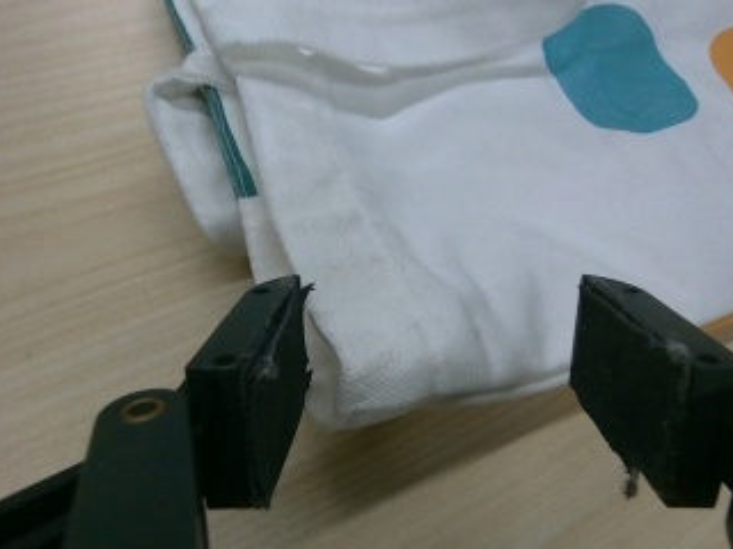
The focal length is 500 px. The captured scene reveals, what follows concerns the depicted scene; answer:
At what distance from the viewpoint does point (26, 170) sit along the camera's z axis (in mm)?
164

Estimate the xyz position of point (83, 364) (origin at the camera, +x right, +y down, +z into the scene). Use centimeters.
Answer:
(-7.4, 2.4, 13.5)

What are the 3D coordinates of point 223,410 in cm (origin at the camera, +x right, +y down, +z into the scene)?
(-1.9, 1.8, 6.8)

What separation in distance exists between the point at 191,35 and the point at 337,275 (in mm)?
111

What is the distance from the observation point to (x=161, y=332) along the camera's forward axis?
140 mm

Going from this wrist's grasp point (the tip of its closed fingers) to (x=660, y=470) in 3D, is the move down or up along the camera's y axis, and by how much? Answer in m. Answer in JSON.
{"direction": "down", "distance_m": 0.021}

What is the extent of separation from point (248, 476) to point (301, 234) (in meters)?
0.062

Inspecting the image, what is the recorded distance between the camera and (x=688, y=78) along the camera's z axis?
20.6 cm

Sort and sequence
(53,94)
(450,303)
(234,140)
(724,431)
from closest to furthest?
(724,431)
(450,303)
(234,140)
(53,94)

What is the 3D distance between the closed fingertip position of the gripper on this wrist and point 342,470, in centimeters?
5.1

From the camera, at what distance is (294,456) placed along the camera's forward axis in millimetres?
128

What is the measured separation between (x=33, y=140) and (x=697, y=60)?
267 millimetres

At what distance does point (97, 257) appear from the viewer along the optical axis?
5.93 inches

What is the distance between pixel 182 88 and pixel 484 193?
10.0cm

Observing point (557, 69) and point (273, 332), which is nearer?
point (273, 332)

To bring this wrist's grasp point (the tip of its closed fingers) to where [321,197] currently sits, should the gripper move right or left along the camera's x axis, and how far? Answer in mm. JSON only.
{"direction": "left", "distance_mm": 29}

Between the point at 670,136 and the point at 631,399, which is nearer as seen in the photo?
the point at 631,399

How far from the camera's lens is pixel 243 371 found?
68mm

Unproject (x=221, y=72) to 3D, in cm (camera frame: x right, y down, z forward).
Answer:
(-4.4, -6.2, 15.6)

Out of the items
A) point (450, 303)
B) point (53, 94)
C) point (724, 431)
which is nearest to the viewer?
point (724, 431)

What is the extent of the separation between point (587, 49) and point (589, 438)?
0.158m

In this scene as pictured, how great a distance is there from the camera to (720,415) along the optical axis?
6.4 centimetres

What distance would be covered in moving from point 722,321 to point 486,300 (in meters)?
0.088

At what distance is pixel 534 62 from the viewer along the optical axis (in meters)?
0.193

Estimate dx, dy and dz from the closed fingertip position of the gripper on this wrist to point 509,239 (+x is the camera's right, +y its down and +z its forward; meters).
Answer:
(0.028, -0.019, 0.043)

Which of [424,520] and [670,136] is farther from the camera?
[670,136]

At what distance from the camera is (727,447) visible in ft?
0.209
